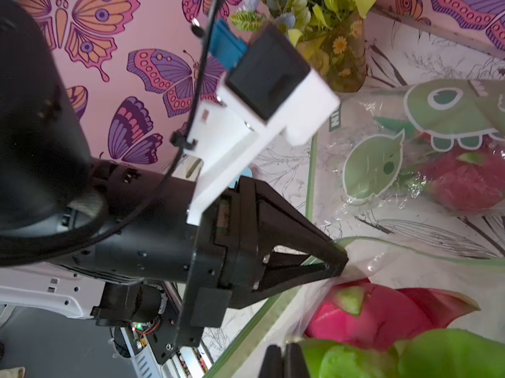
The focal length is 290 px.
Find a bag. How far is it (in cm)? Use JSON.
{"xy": [412, 142], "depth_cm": 41.4}
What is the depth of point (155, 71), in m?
0.640
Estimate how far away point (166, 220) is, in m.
0.150
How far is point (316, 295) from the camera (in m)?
0.206
